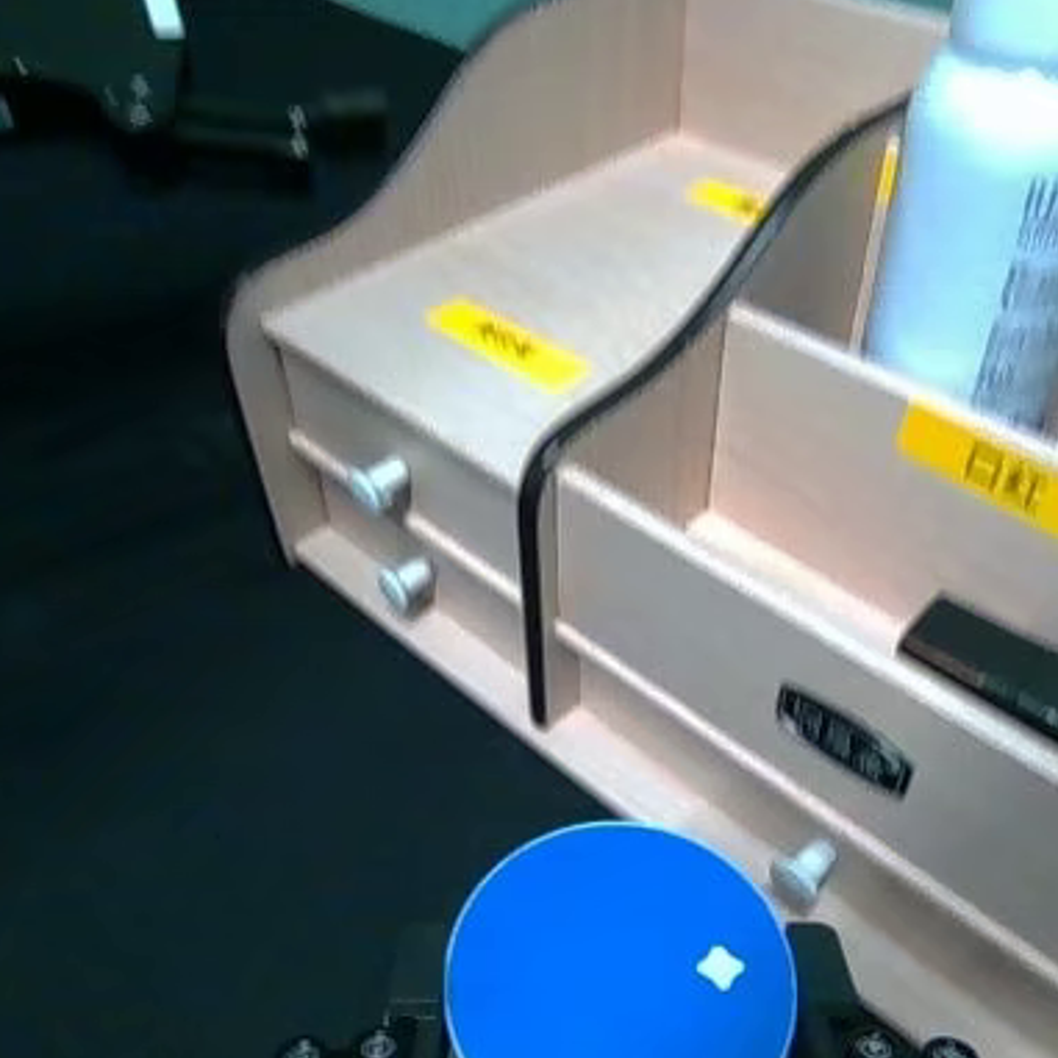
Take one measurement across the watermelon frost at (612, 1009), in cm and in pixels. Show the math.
True span ≈ 4.7 cm
Opposite edges: (444, 1016), (799, 1002)
Span in the image = √((799 - 444)² + (1016 - 1002)²) = 355 px
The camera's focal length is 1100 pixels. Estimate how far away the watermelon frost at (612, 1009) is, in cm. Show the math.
Depth = focal length × true span / span in the image = 1100 × 4.7 / 355 = 14.6 cm
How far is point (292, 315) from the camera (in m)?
0.293
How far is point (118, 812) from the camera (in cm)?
28.1
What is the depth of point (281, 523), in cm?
33.3
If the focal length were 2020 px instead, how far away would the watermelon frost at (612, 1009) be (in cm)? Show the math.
Depth = focal length × true span / span in the image = 2020 × 4.7 / 355 = 26.7 cm
